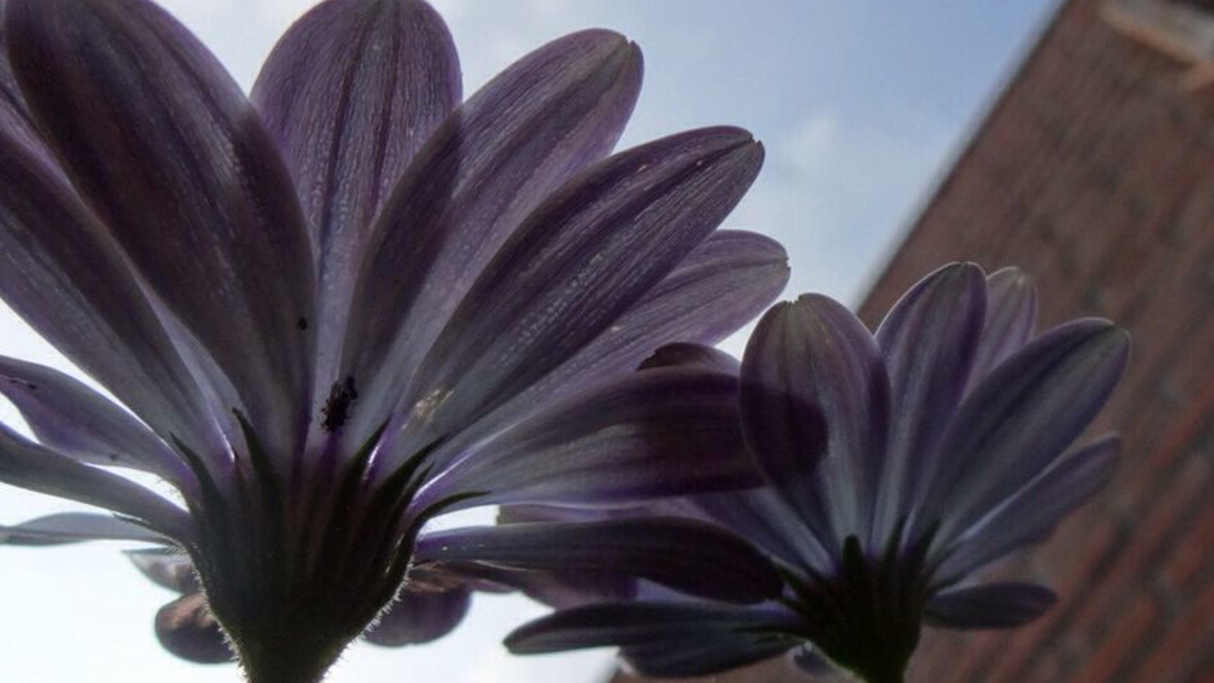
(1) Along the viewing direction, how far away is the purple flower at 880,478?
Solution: 12.9cm
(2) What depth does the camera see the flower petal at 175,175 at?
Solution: 10.8cm
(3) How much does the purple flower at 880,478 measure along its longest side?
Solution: 4.6cm
